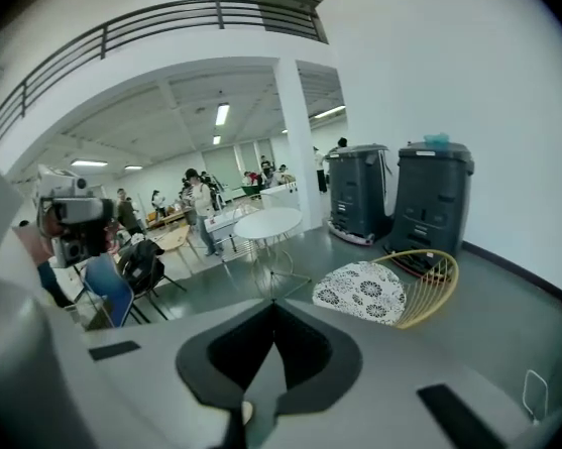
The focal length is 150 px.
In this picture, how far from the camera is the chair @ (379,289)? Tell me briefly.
About 0.59 metres.
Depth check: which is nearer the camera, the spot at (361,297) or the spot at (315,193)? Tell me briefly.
The spot at (361,297), it seems.
